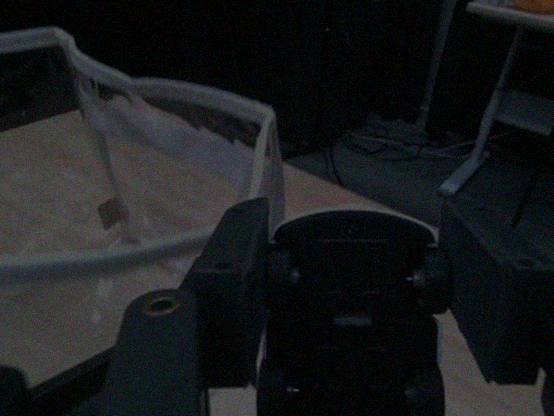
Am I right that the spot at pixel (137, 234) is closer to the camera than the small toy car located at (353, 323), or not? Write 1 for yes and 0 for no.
0
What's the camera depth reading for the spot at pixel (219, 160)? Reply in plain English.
The estimated depth of the spot at pixel (219, 160) from the camera is 28.8 cm.
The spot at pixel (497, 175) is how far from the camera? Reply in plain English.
The z-distance from the camera to the spot at pixel (497, 175) is 171.9 cm.
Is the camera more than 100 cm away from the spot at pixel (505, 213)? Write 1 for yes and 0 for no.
1
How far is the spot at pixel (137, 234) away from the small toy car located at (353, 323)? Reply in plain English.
The 3D distance between the spot at pixel (137, 234) and the small toy car located at (353, 323) comes to 37.4 cm.
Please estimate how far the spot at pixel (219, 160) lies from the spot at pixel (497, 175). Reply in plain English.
The spot at pixel (219, 160) and the spot at pixel (497, 175) sit about 174.7 cm from each other.
